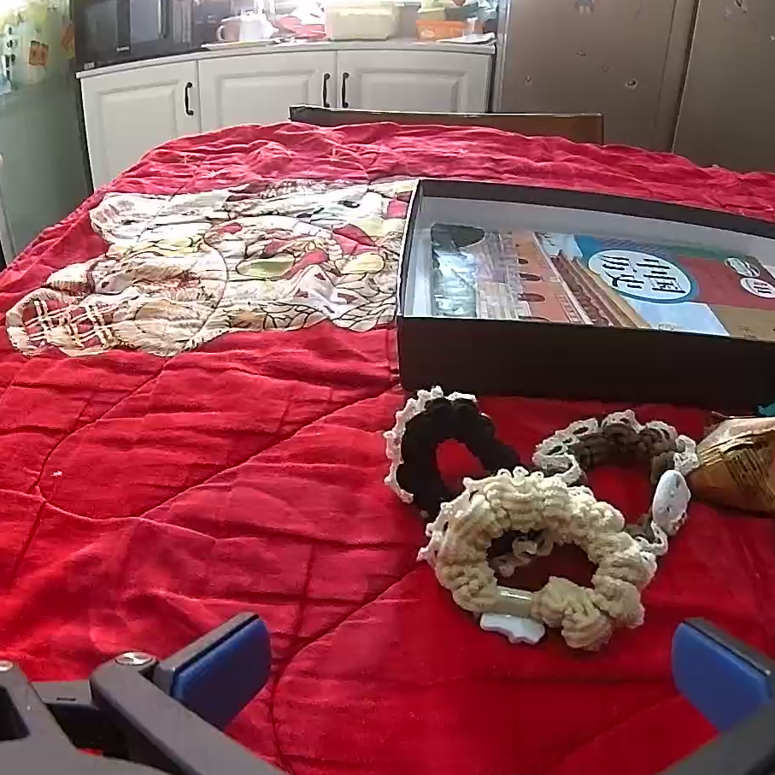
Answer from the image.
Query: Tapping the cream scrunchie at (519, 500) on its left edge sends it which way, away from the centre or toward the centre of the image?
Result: Away from the centre.
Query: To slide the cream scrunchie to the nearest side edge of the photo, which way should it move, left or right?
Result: Right.
